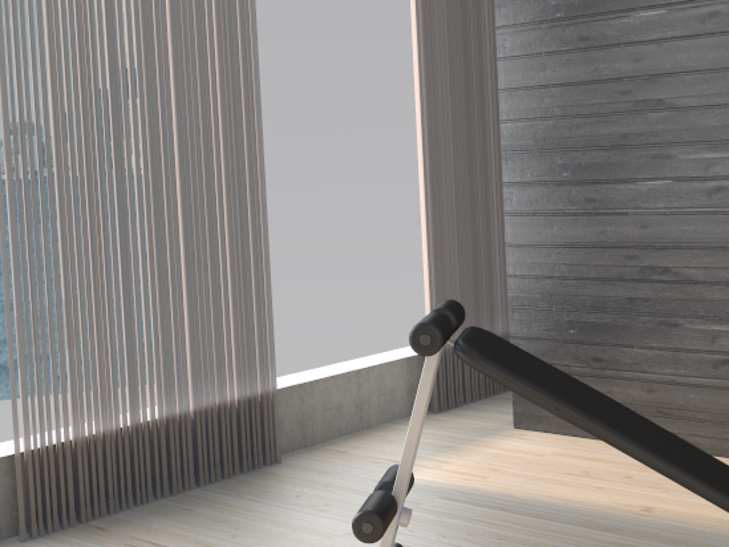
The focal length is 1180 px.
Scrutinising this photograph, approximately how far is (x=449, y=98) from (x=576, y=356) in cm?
136

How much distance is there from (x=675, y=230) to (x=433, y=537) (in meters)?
1.50

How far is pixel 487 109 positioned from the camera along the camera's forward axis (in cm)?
545

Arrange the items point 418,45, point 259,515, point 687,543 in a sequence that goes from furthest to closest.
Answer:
1. point 418,45
2. point 259,515
3. point 687,543

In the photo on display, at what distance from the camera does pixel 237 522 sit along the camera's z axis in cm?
382

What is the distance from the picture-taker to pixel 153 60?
159 inches

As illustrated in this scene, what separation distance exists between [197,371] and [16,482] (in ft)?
2.44

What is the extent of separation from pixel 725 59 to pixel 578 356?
50.6 inches

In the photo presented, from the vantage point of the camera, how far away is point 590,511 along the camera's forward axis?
3.71m

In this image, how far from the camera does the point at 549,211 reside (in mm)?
4631

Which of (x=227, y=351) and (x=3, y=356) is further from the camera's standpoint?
(x=3, y=356)

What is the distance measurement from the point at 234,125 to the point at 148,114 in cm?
38

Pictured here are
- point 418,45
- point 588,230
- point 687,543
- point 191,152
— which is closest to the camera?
point 687,543

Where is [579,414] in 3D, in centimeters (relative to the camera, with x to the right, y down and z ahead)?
(50, 33, 276)

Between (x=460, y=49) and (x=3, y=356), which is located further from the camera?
(x=3, y=356)

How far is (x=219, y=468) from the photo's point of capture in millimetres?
4314

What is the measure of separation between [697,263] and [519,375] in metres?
1.67

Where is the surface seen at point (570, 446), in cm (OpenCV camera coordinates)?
(79, 66, 452)

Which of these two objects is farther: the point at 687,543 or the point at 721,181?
the point at 721,181

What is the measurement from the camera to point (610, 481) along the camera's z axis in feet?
13.2

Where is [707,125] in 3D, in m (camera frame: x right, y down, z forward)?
(1.22, -0.53, 4.14)

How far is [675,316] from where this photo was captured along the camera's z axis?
14.1 feet

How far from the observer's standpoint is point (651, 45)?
167 inches
